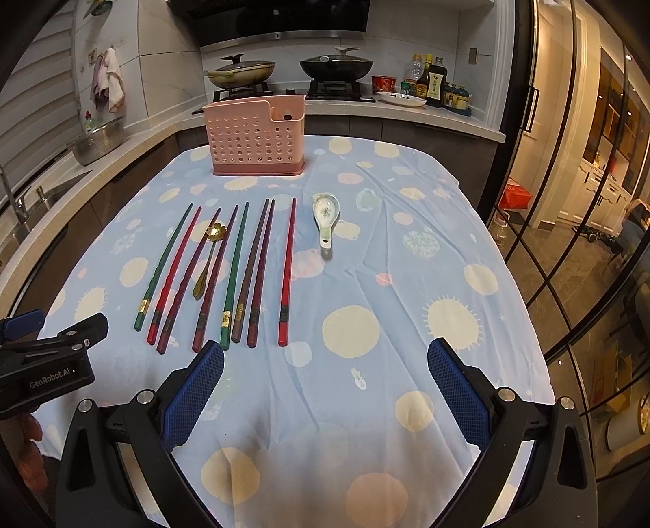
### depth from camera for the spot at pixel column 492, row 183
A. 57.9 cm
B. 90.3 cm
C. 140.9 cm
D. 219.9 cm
B

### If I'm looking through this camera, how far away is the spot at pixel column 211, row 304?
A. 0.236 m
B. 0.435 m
A

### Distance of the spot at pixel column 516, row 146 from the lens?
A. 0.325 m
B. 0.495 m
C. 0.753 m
C

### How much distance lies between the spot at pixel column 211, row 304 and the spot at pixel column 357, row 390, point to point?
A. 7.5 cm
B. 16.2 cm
B

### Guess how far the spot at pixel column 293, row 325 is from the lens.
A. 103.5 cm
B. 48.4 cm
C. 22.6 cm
C

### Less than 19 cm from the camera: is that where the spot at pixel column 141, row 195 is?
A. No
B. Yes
A

